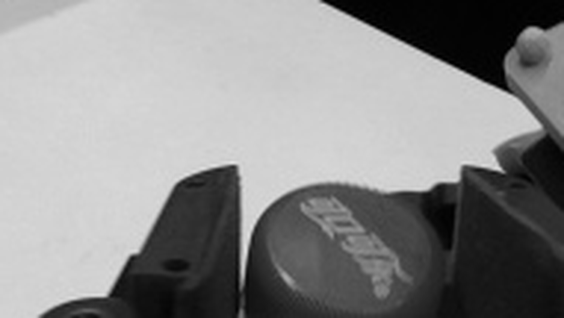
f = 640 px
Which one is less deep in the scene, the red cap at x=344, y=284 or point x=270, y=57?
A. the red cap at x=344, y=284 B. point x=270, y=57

A.

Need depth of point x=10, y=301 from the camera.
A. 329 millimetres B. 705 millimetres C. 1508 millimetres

A.

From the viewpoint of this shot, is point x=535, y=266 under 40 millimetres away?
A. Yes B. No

B.

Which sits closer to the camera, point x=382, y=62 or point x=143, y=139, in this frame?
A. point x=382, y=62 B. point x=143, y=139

B.

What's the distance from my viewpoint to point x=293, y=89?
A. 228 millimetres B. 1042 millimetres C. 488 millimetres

C.

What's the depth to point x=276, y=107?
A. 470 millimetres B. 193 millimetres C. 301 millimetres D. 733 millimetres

A.

